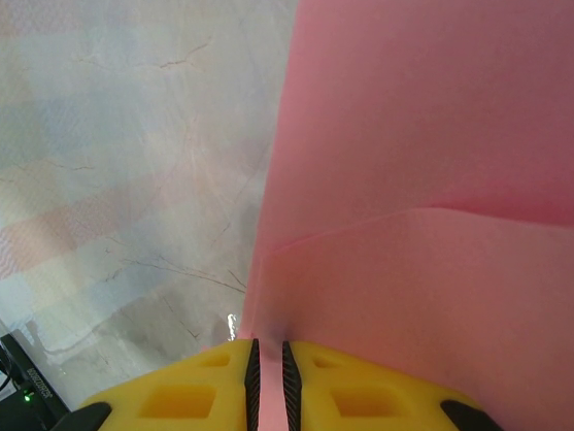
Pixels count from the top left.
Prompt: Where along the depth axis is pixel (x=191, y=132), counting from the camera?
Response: Its depth is about 0.087 m.

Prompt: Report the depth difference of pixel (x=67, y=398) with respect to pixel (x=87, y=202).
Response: 0.194 m behind.

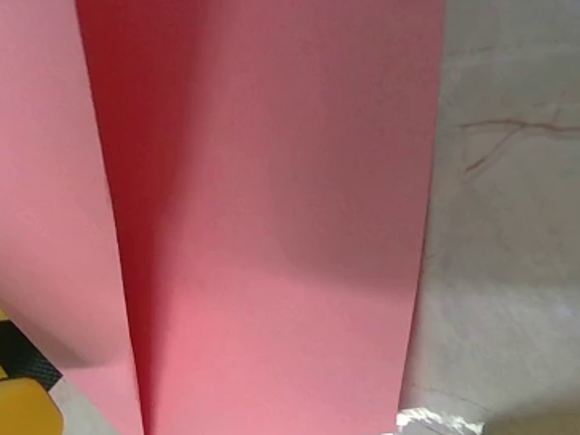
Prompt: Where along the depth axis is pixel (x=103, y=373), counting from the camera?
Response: Its depth is about 0.151 m.

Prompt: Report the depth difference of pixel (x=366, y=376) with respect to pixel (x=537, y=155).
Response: 0.036 m behind.

